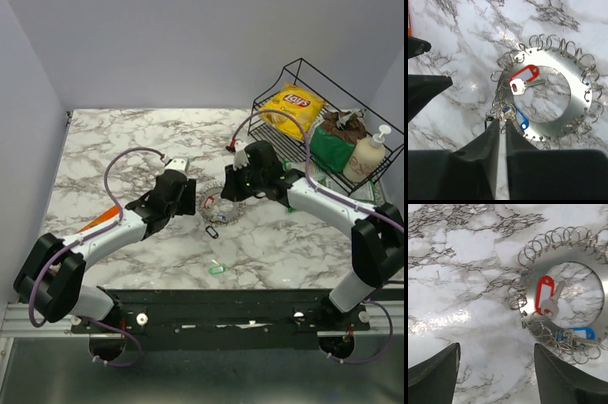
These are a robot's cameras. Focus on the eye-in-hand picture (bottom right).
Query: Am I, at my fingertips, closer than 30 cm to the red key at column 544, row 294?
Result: Yes.
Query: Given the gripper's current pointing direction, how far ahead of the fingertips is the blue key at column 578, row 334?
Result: 6.7 cm.
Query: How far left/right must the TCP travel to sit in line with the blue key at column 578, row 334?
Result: Right: 10.0 cm.
